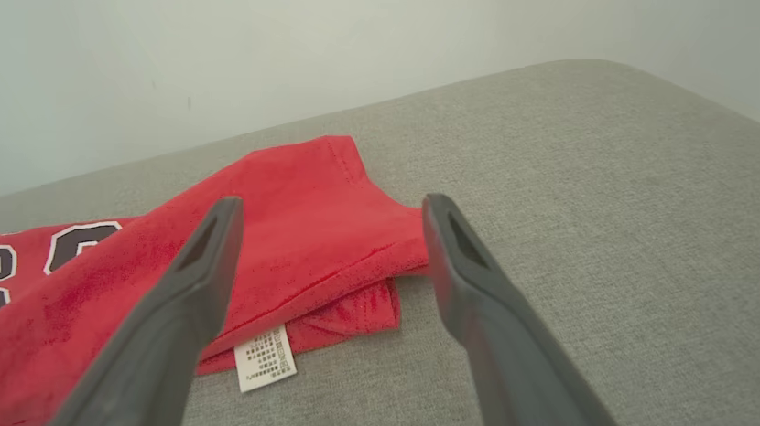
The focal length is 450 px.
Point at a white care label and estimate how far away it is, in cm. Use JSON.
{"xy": [265, 365], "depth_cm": 20.9}
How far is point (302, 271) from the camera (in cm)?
21.8
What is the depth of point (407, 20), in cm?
59.4
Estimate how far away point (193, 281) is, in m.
0.084
